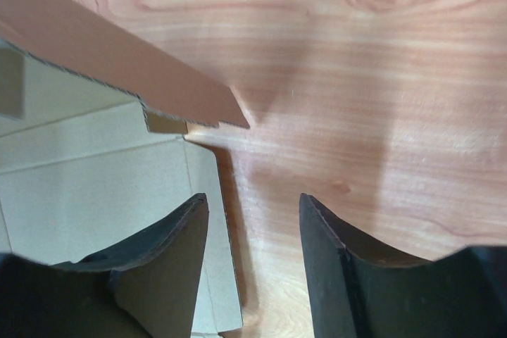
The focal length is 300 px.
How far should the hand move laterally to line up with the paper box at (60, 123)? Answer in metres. It's 0.139 m to the left.
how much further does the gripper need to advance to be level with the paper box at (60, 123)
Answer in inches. Still 3.4 in.
